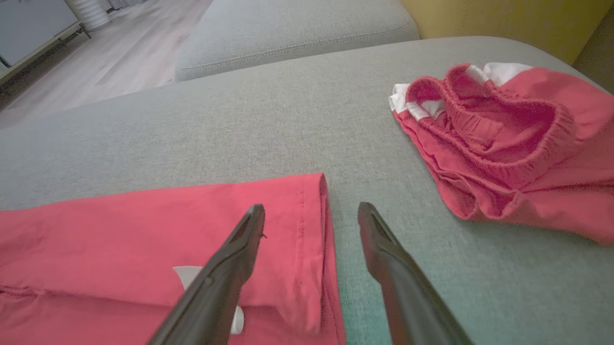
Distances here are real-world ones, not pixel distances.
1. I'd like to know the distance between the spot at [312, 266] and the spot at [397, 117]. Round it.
6 inches.
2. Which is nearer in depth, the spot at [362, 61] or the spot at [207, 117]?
The spot at [207, 117].
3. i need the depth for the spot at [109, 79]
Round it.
56 inches.
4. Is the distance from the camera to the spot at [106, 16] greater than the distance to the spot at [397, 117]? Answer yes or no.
Yes.
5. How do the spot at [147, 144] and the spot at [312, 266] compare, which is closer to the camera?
The spot at [312, 266].
